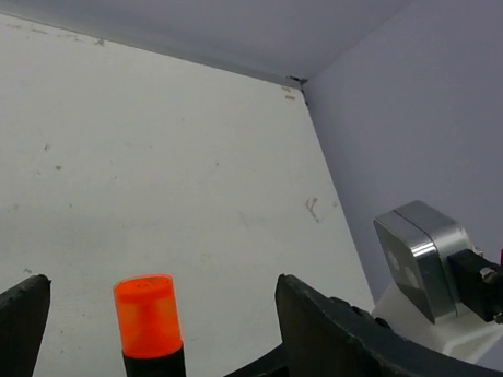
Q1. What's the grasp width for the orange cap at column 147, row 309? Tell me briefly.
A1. Around 1.0 inches, I'd say.

